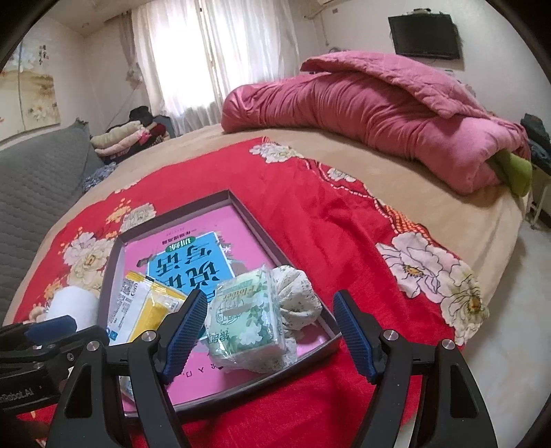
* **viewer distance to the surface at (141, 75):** 167.6 centimeters
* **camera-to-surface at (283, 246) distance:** 25.6 centimeters
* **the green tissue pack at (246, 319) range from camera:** 13.5 centimeters
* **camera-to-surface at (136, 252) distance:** 29.9 centimeters
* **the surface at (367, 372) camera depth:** 6.0 centimeters
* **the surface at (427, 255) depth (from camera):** 20.5 centimeters
